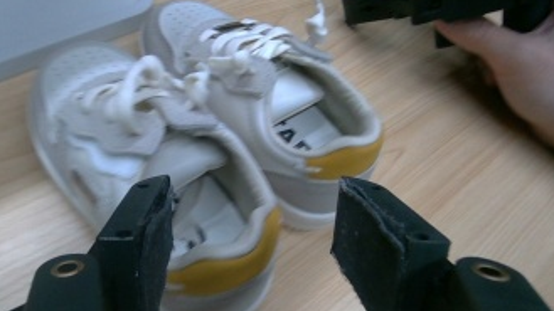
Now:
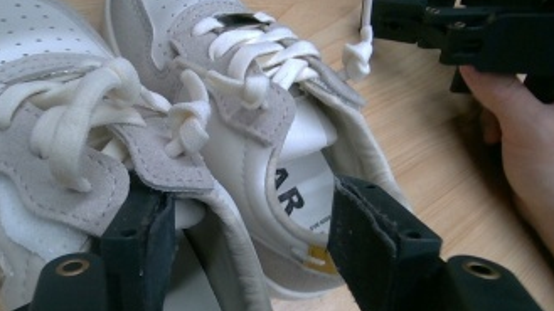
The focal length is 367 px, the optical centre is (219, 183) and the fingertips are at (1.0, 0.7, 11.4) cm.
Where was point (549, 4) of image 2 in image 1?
out of view
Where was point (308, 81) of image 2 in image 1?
[286, 52]
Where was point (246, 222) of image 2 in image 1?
[254, 154]
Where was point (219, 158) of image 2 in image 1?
[232, 117]
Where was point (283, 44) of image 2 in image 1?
[263, 33]
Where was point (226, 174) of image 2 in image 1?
[236, 125]
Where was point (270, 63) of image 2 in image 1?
[254, 47]
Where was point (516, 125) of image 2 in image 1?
[498, 56]
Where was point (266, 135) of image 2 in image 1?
[257, 89]
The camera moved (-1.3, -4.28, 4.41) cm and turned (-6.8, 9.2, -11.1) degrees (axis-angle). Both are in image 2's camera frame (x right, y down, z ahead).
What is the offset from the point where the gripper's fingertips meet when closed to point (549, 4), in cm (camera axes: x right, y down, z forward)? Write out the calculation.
Same point in image 1: out of view, so can't triangulate
Depth by eye ≈ 18.9 cm
Right of the camera ≈ 17.2 cm
Down from the camera ≈ -9.3 cm
Offset = (right, down, depth) - fingertips = (17.2, -9.3, 18.9) - (1.0, 0.7, 11.4) = (16.2, -10.0, 7.5) cm
If I closed now, would that point be between the fingertips? no
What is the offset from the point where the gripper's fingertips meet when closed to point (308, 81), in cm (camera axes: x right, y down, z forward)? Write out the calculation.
Same point in image 1: (286, 52)
Lens distortion: small
With the camera's turn undone = (286, 52) rotated by (6.8, -9.2, 11.1) degrees = (257, 15)
Parallax in y = 15 - 81 = -66 px
Pixels from centre = 15 - 183 = -168 px
Depth = (focal length × move down - pixels from centre × move ahead) / parallax = (367 × (-4.28) - (-168) × 4.41) / (-66) = (-1570.76 - (-740.88)) / (-66) = -829.88 / (-66) = 12.6 cm
Right of the camera = (x - centre x) × depth / focal length = (308 - 219) × 12.6 / 367 = 3.1 cm
Down from the camera = (y - centre y) × depth / focal length = (81 - 183) × 12.6 / 367 = -3.5 cm
Offset = (right, down, depth) - fingertips = (3.1, -3.5, 12.6) - (1.0, 0.7, 11.4) = (2.1, -4.2, 1.2) cm
If I closed now, would that point be between the fingertips? no
